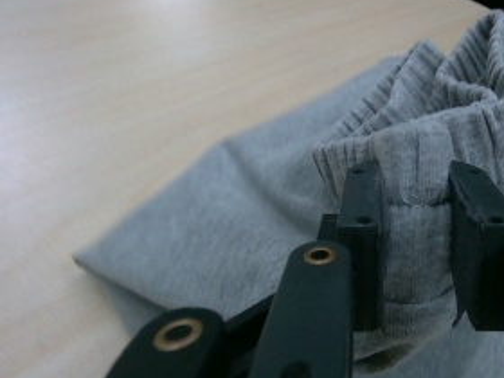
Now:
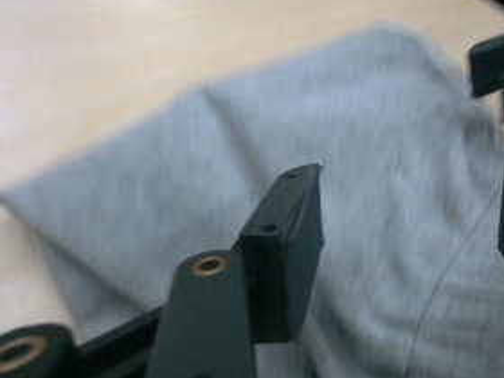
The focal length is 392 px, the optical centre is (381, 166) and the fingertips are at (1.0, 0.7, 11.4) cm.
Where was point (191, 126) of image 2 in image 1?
[218, 174]
